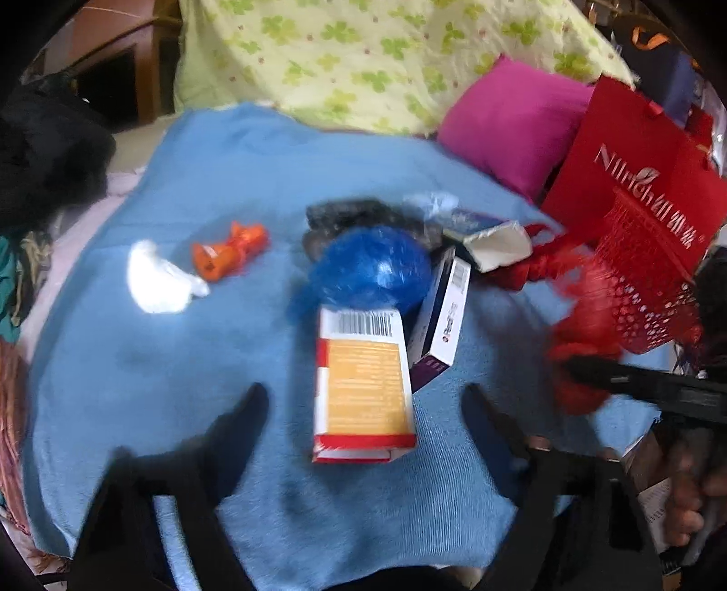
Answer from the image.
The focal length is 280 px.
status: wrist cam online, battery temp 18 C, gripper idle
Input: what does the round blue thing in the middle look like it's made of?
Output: It looks like thin, crinkly plastic.
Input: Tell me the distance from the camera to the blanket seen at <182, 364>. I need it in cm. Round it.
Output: 17
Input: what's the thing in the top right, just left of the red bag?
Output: a pink pillow
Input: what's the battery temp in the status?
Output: 18 C
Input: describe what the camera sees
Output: Boxes, crumpled plastic and other small items lie on a blue cloth, with a pillow and a red bag behind and dark gripper fingers in the foreground.
